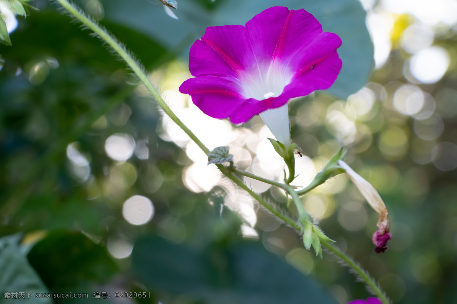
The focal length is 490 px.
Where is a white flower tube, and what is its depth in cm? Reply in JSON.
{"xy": [278, 123], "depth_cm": 17.8}
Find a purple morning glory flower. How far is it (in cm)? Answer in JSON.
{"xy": [262, 66], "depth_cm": 18.2}
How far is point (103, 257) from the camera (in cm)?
27.0
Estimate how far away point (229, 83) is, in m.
0.179
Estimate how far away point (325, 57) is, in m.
0.167
